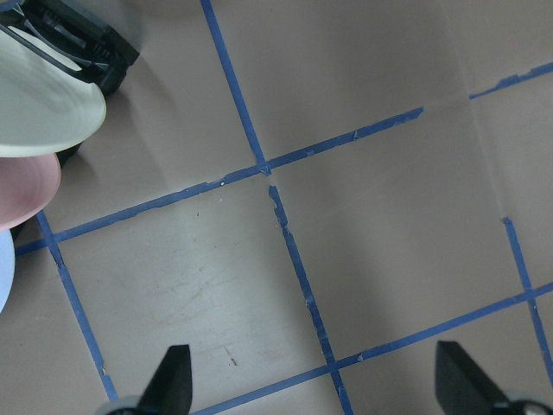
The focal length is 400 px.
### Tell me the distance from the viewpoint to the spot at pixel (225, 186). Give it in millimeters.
432

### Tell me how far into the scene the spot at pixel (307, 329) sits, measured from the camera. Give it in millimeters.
450

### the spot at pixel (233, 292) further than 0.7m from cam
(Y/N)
N

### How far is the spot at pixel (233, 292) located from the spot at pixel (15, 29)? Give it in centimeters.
33.0

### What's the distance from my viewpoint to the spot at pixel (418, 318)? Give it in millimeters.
456

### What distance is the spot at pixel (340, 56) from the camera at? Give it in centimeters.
42.7

